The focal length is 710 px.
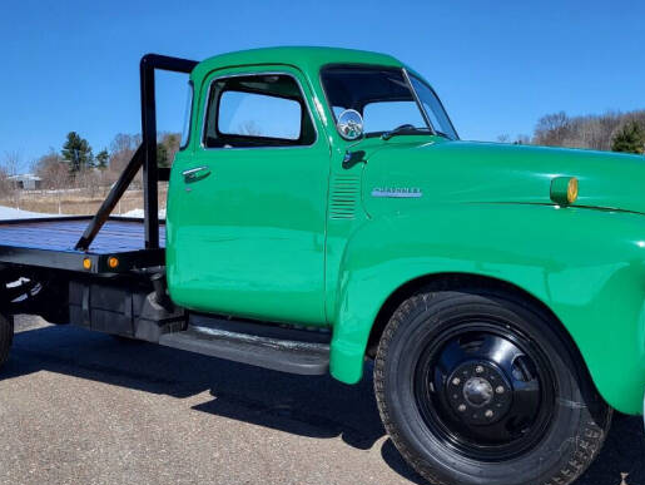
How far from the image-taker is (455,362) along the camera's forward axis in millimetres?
3194

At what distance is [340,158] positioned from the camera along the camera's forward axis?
147 inches

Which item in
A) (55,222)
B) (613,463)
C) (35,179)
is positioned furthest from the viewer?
(35,179)

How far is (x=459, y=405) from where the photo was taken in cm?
315

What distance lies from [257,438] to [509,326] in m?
1.71

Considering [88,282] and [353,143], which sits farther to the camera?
[88,282]

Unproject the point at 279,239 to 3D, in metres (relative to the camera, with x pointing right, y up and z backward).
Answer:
(-0.23, 0.01, -3.85)

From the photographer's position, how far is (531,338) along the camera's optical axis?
3018mm

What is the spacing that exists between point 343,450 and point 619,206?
1917mm

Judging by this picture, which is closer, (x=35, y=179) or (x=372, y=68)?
(x=372, y=68)

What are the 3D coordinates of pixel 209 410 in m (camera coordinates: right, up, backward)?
(-0.72, -1.08, -4.56)

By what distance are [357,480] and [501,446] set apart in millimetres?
746

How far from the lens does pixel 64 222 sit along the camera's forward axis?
7332 mm

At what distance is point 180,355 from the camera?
609cm

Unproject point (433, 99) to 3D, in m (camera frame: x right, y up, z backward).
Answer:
(0.71, 0.91, -4.54)

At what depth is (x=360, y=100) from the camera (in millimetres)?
4119

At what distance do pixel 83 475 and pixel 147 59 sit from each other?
102 inches

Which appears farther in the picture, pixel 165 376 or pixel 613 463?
pixel 165 376

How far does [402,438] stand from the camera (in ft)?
10.8

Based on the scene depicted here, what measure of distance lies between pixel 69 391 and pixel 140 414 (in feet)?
2.72

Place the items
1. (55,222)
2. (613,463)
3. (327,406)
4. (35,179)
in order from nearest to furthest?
(613,463)
(327,406)
(55,222)
(35,179)

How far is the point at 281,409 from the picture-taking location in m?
4.58

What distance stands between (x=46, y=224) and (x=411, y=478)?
193 inches
